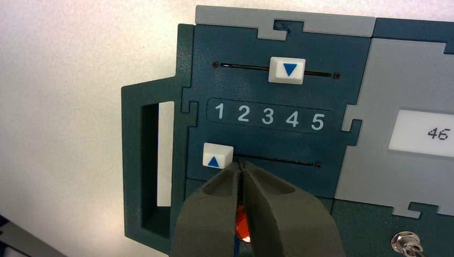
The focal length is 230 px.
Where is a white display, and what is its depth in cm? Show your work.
Location: (423, 134)
Endpoints: (421, 153), (426, 112)
Span in pixels = √((426 - 421)² + (153 - 112)²) = 41 px
Physical span ≈ 2.5 cm
Distance from the camera = focal length · physical span / span in pixels = 230 · 2.5 / 41 = 14.0 cm
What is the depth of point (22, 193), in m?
0.29
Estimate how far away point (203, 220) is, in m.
0.07
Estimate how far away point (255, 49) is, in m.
0.13
